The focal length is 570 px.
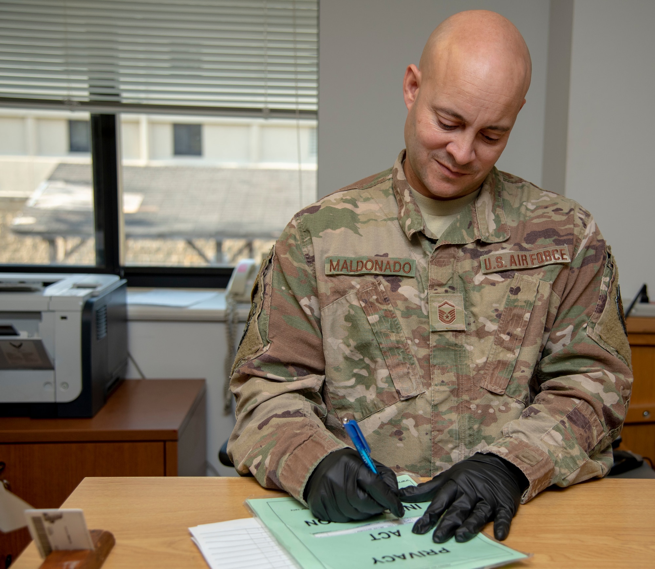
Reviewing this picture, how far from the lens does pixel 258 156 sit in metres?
2.39

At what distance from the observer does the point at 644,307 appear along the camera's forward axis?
5.69 feet

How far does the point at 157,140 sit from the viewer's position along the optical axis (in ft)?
7.80

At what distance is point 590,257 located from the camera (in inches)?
39.8

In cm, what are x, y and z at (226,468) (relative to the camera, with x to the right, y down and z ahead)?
(-37, 67, 209)

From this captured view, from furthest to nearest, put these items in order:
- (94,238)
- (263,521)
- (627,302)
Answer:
1. (94,238)
2. (627,302)
3. (263,521)

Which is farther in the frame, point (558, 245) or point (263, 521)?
point (558, 245)

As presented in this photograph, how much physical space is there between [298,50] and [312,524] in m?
1.83

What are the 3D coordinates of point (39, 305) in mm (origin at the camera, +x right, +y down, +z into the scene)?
(-805, 60, 1602)

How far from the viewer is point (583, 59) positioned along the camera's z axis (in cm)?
180

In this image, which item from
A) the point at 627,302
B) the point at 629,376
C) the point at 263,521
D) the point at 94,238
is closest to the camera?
the point at 263,521

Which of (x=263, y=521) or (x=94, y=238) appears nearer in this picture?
(x=263, y=521)

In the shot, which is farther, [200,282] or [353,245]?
[200,282]

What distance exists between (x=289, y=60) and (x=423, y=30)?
0.50m

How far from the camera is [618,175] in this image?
1849 mm

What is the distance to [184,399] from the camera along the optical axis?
1.83m

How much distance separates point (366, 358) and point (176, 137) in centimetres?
171

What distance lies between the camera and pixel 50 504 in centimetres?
158

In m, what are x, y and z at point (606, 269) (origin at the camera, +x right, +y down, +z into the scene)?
(0.49, -0.03, 1.01)

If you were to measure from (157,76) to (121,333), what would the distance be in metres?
0.96

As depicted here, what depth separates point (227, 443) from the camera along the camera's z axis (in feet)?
3.73

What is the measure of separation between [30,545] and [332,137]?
62.6 inches

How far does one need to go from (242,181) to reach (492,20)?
5.24 feet
